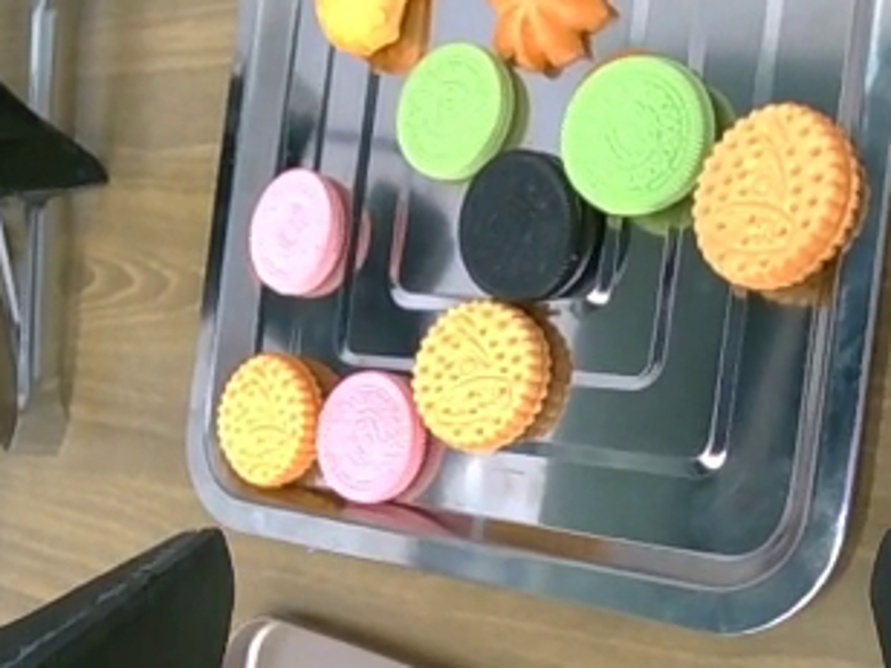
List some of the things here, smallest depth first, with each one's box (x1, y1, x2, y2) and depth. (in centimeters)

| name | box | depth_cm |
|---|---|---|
| orange round biscuit | [694, 104, 868, 292] | 29.3 |
| green round cookie | [561, 55, 717, 217] | 32.1 |
| black round cookie | [457, 150, 602, 304] | 34.3 |
| orange round biscuit | [414, 301, 553, 454] | 34.9 |
| green round cookie | [396, 43, 518, 182] | 36.6 |
| pink round cookie | [318, 370, 428, 506] | 38.0 |
| orange round biscuit | [217, 353, 324, 489] | 40.3 |
| pink round cookie | [249, 168, 350, 298] | 40.4 |

